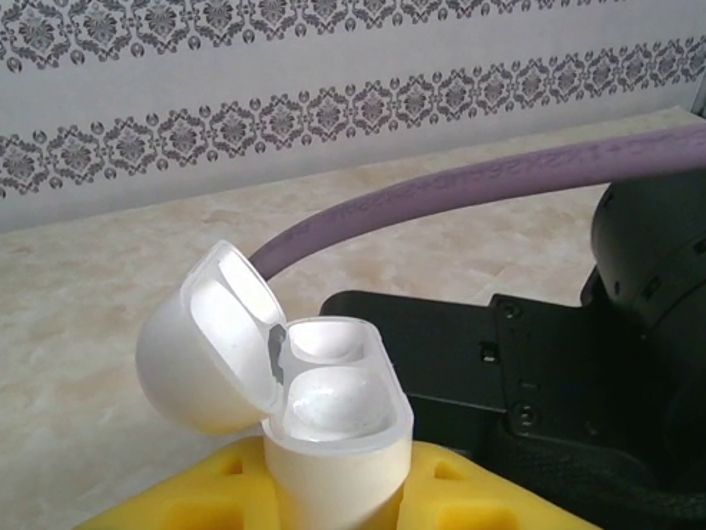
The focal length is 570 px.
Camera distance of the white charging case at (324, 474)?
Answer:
about 0.071 m
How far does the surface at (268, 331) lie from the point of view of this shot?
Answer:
about 0.095 m
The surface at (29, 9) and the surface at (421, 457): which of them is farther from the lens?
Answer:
the surface at (29, 9)
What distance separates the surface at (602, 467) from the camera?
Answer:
about 0.130 m
